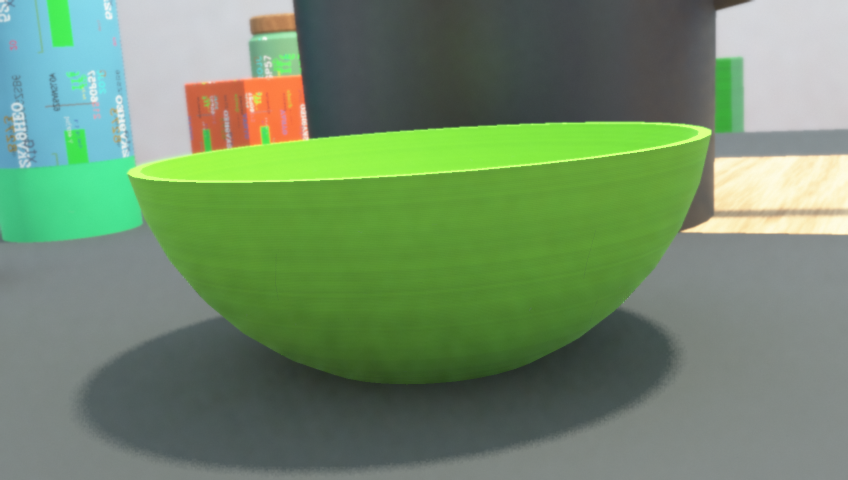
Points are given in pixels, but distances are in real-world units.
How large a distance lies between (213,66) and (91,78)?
2.79 m

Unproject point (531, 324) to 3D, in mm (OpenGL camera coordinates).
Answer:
(23, -18, -207)

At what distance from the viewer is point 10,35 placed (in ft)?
1.61

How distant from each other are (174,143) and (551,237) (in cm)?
318.9

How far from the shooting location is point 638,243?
208 mm

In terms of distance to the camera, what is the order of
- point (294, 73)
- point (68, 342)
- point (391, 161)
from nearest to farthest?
point (68, 342), point (391, 161), point (294, 73)

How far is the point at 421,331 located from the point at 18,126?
0.37m

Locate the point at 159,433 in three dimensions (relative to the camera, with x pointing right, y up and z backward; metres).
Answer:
(-0.058, -0.043, -0.209)

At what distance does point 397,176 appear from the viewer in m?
0.18

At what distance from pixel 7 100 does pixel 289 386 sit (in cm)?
33.9

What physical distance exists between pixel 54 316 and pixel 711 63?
290 millimetres

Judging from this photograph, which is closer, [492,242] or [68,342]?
[492,242]

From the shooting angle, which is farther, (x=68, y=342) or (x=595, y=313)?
(x=68, y=342)

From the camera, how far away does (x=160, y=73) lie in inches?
125.93

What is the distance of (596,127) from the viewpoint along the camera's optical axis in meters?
0.30

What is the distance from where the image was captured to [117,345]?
28.5cm

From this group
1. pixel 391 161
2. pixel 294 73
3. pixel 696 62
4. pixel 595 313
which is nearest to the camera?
pixel 595 313

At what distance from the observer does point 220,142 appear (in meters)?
0.67

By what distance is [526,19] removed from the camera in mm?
364

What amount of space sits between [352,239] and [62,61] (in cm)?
36.9

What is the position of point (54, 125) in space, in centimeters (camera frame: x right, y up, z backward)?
(-19.4, 6.0, -49.9)

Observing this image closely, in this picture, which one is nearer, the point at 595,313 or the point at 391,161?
the point at 595,313

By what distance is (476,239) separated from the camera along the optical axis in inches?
7.32
